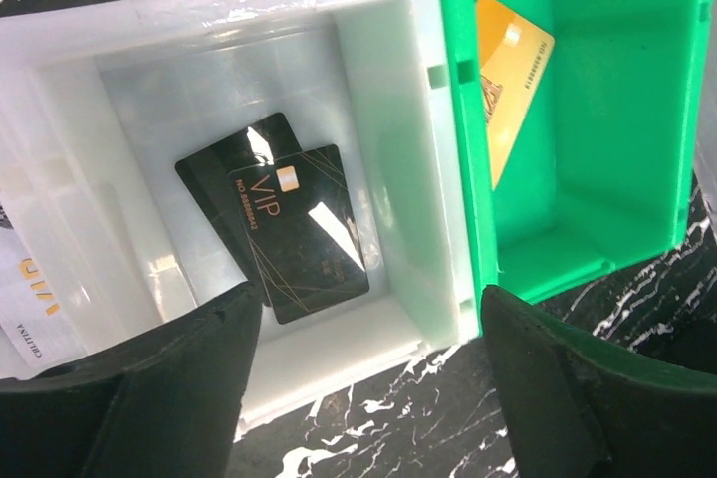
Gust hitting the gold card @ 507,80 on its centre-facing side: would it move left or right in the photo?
Right.
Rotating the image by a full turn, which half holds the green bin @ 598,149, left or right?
Right.
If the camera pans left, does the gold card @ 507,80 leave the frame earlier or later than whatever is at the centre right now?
Earlier.
